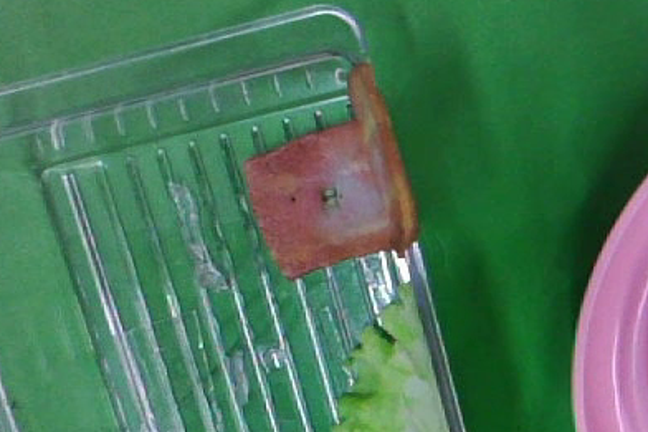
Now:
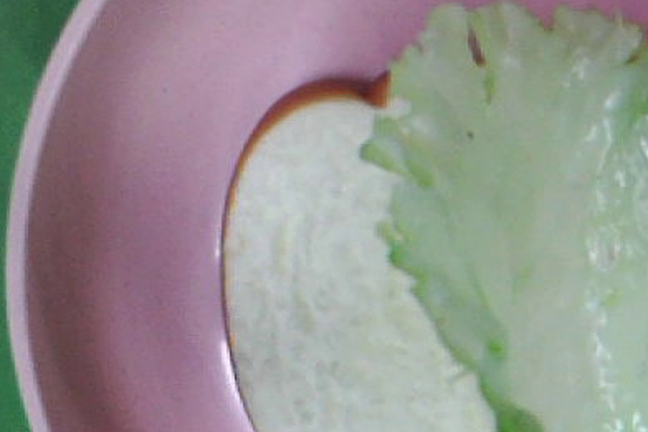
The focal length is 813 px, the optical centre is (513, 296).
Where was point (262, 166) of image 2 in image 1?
out of view
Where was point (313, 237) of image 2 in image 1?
out of view
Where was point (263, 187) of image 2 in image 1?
out of view
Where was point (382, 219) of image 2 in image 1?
out of view
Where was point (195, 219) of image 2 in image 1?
out of view
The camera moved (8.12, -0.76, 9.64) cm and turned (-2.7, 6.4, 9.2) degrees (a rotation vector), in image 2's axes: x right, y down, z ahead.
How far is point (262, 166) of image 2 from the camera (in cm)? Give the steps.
In image 1: out of view, so can't triangulate
Estimated depth ≈ 15.4 cm
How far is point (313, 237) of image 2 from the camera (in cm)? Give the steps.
In image 1: out of view, so can't triangulate
Estimated depth ≈ 15.7 cm
